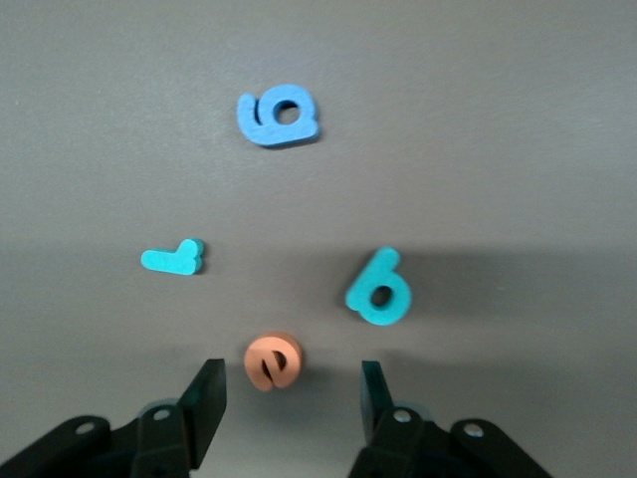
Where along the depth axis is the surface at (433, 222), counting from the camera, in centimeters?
17.2 cm

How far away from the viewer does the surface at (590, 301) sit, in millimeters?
172 mm

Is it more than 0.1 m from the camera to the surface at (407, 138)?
yes

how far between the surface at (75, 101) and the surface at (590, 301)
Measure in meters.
0.251 m

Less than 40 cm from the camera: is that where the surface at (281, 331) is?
yes

